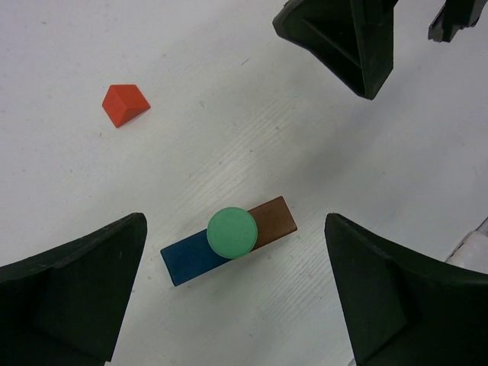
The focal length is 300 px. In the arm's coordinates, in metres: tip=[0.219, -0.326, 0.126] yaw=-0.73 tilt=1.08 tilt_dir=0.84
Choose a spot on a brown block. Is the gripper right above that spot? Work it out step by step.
Brown block: pixel (278, 218)
Going straight down, the gripper lands at: (234, 238)
Error right in the picture ≈ 0.033 m
Error up in the picture ≈ 0.020 m
Picture right, in the arm's axes = (cos(yaw), sin(yaw)) = (cos(-0.73), sin(-0.73)) = (0.745, -0.667)
Picture up, in the arm's axes = (-sin(yaw), cos(yaw)) = (0.667, 0.745)
Move = error right * picture right + error up * picture up = 0.033 * (0.745, -0.667) + 0.020 * (0.667, 0.745) = (0.038, -0.007) m
Target = tip + move = (0.219, -0.326) + (0.038, -0.007) = (0.257, -0.333) m
Distance to move = sqrt(0.038^2 + (-0.007)^2) = 0.039 m
Lined up (within 0.02 m)? 0.039 >= 0.02, so no
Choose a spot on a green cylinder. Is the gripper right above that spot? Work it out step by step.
Green cylinder: pixel (232, 232)
Going straight down, the gripper lands at: (234, 238)
Error right in the picture ≈ -0.001 m
Error up in the picture ≈ 0.003 m
Picture right, in the arm's axes = (cos(yaw), sin(yaw)) = (cos(-0.73), sin(-0.73)) = (0.745, -0.667)
Picture up, in the arm's axes = (-sin(yaw), cos(yaw)) = (0.667, 0.745)
Move = error right * picture right + error up * picture up = -0.001 * (0.745, -0.667) + 0.003 * (0.667, 0.745) = (0.001, 0.003) m
Target = tip + move = (0.219, -0.326) + (0.001, 0.003) = (0.220, -0.323) m
Distance to move = sqrt(0.001^2 + 0.003^2) = 0.003 m
Lined up (within 0.02 m)? 0.003 < 0.02, so yes
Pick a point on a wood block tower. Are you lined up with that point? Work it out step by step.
Wood block tower: pixel (229, 247)
Going straight down, the gripper lands at: (234, 238)
Error right in the picture ≈ -0.002 m
Error up in the picture ≈ -0.005 m
Picture right, in the arm's axes = (cos(yaw), sin(yaw)) = (cos(-0.73), sin(-0.73)) = (0.745, -0.667)
Picture up, in the arm's axes = (-sin(yaw), cos(yaw)) = (0.667, 0.745)
Move = error right * picture right + error up * picture up = -0.002 * (0.745, -0.667) + (-0.005) * (0.667, 0.745) = (-0.005, -0.002) m
Target = tip + move = (0.219, -0.326) + (-0.005, -0.002) = (0.214, -0.328) m
Distance to move = sqrt((-0.005)^2 + (-0.002)^2) = 0.005 m
Lined up (within 0.02 m)? 0.005 < 0.02, so yes
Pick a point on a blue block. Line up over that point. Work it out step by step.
Blue block: pixel (187, 264)
Going straight down, the gripper lands at: (234, 238)
Error right in the picture ≈ -0.038 m
Error up in the picture ≈ -0.016 m
Picture right, in the arm's axes = (cos(yaw), sin(yaw)) = (cos(-0.73), sin(-0.73)) = (0.745, -0.667)
Picture up, in the arm's axes = (-sin(yaw), cos(yaw)) = (0.667, 0.745)
Move = error right * picture right + error up * picture up = -0.038 * (0.745, -0.667) + (-0.016) * (0.667, 0.745) = (-0.039, 0.013) m
Target = tip + move = (0.219, -0.326) + (-0.039, 0.013) = (0.180, -0.313) m
Distance to move = sqrt((-0.039)^2 + 0.013^2) = 0.041 m
Lined up before moving (within 0.02 m)? 0.041 >= 0.02, so no
